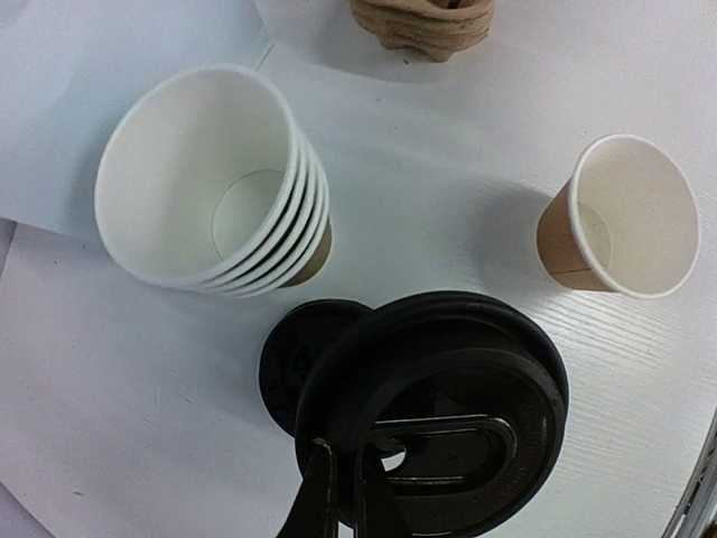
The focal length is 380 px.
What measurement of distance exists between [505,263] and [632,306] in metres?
0.110

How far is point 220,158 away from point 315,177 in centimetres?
7.4

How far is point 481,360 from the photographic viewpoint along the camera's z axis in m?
0.089

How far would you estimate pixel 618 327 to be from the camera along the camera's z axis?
0.748ft

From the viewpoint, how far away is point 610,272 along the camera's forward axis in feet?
0.733

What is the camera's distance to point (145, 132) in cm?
14.2

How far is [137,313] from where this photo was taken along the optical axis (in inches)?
10.81

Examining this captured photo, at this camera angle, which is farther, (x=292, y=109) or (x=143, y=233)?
(x=292, y=109)

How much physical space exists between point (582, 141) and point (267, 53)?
10.72 inches

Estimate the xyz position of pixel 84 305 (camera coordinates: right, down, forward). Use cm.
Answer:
(-23.4, 3.8, 28.3)

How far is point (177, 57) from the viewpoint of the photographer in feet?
0.668

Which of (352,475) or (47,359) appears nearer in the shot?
(352,475)

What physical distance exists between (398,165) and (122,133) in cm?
18.5

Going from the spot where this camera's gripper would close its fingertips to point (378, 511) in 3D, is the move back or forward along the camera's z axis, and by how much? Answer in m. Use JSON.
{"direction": "back", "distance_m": 0.031}

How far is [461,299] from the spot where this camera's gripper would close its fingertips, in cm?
5.3

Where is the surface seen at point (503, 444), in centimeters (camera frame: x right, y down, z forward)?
(4.4, 5.1, 9.3)

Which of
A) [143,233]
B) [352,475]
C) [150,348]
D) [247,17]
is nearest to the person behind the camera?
[352,475]

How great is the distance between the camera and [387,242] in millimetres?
259

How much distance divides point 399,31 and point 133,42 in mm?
170

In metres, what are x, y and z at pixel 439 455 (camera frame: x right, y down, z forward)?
(0.026, 0.054, 0.095)

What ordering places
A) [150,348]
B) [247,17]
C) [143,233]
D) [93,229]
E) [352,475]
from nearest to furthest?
[352,475] < [143,233] < [93,229] < [247,17] < [150,348]

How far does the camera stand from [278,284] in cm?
17.1

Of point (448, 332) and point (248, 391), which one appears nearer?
point (448, 332)

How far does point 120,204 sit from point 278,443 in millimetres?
192

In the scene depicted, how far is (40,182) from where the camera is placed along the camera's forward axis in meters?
0.148

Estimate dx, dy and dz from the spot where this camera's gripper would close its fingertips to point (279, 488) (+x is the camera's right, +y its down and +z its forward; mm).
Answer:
(-49, 112, 149)

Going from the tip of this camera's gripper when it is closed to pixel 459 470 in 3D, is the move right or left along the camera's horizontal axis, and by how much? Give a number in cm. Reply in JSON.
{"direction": "right", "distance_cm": 3.3}
